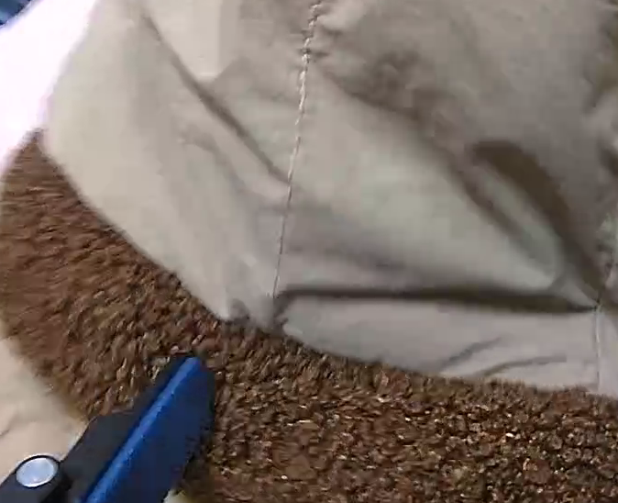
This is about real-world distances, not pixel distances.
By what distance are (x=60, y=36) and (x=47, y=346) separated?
29.9 centimetres

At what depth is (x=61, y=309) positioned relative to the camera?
14.2 cm

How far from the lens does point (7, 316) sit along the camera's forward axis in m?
0.15

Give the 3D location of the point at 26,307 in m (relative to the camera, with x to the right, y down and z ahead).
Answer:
(-0.083, 0.018, 0.148)

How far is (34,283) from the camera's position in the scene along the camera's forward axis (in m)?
0.15

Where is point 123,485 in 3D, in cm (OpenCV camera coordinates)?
(-3.3, 3.9, 8.6)

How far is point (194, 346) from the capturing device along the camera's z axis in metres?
0.13

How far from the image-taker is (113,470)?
8.6cm

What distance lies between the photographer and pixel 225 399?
12.5 cm

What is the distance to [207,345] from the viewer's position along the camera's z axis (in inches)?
5.13

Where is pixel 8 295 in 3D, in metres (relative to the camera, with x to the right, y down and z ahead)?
(-0.092, 0.015, 0.153)

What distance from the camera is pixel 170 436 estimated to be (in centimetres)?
10.5

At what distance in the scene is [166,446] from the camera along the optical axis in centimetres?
10.3
